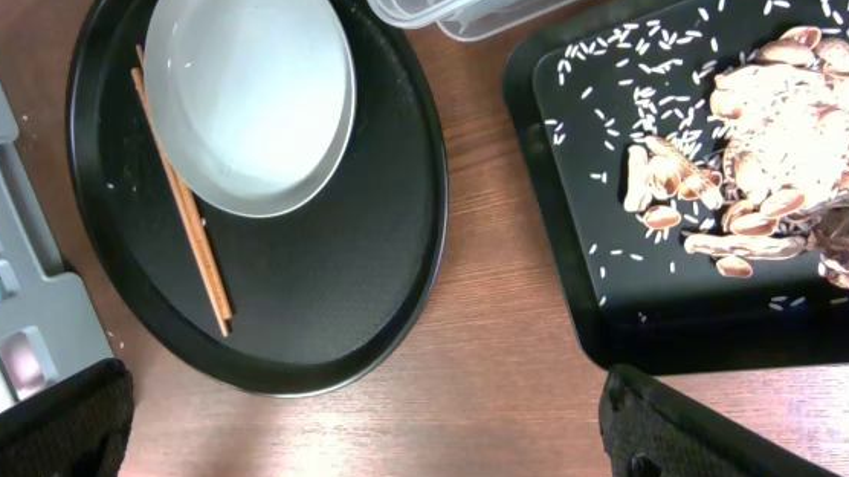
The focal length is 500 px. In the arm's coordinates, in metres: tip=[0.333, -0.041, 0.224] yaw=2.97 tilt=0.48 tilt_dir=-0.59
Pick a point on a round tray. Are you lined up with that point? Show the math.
Round tray: pixel (329, 268)
Where the gripper would land: (532, 184)
Gap right in the image ≈ -0.142 m
Gap up in the image ≈ -0.077 m
Image right, in the arm's axes = (cos(yaw), sin(yaw)) = (cos(2.97), sin(2.97)) = (-0.985, 0.171)
Image up, in the arm's axes = (-sin(yaw), cos(yaw)) = (-0.171, -0.985)
Move = gap right · image right + gap up · image up = -0.142 · (-0.985, 0.171) + (-0.077) · (-0.171, -0.985) = (0.153, 0.052) m
New position = tip + move = (0.333, -0.041) + (0.153, 0.052) = (0.486, 0.011) m
Length of the move = √(0.153² + 0.052²) = 0.162 m
Lined up (within 0.02 m)? 0.162 ≥ 0.02, so no
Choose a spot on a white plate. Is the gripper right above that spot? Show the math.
White plate: pixel (251, 68)
Where the gripper would land: (532, 184)
Gap right in the image ≈ -0.205 m
Gap up in the image ≈ 0.070 m
Image right, in the arm's axes = (cos(yaw), sin(yaw)) = (cos(2.97), sin(2.97)) = (-0.985, 0.171)
Image up, in the arm's axes = (-sin(yaw), cos(yaw)) = (-0.171, -0.985)
Move = gap right · image right + gap up · image up = -0.205 · (-0.985, 0.171) + 0.070 · (-0.171, -0.985) = (0.190, -0.104) m
New position = tip + move = (0.333, -0.041) + (0.190, -0.104) = (0.523, -0.145) m
Length of the move = √(0.190² + (-0.104)²) = 0.217 m
Lined up (within 0.02 m)? 0.217 ≥ 0.02, so no
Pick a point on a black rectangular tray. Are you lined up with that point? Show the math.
Black rectangular tray: pixel (675, 321)
Where the gripper would land: (532, 184)
Gap right in the image ≈ 0.084 m
Gap up in the image ≈ -0.070 m
Image right, in the arm's axes = (cos(yaw), sin(yaw)) = (cos(2.97), sin(2.97)) = (-0.985, 0.171)
Image up, in the arm's axes = (-sin(yaw), cos(yaw)) = (-0.171, -0.985)
Move = gap right · image right + gap up · image up = 0.084 · (-0.985, 0.171) + (-0.070) · (-0.171, -0.985) = (-0.071, 0.083) m
New position = tip + move = (0.333, -0.041) + (-0.071, 0.083) = (0.262, 0.042) m
Length of the move = √((-0.071)² + 0.083²) = 0.109 m
Lined up (within 0.02 m)? 0.109 ≥ 0.02, so no
